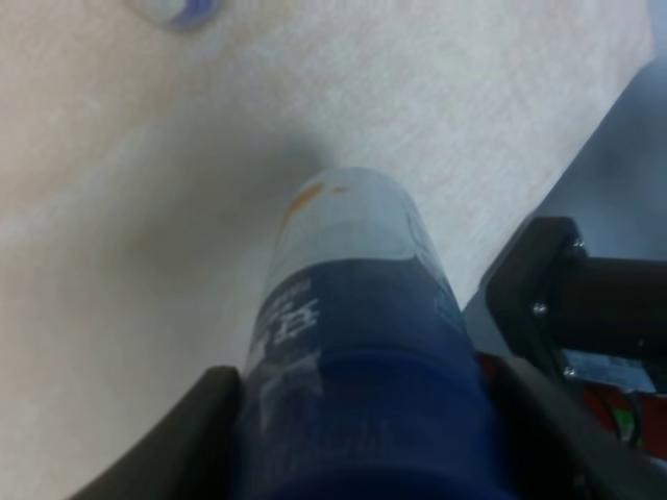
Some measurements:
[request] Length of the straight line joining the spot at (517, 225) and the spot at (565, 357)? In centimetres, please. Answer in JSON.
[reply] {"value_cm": 10.3}
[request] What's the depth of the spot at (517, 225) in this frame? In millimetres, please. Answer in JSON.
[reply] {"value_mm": 483}
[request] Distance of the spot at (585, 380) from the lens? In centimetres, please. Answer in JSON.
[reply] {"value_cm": 45.0}
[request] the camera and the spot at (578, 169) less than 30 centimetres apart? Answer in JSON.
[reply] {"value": false}
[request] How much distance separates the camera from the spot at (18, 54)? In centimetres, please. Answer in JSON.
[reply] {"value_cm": 26.3}
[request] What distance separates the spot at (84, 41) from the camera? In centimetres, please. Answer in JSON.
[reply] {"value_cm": 27.9}
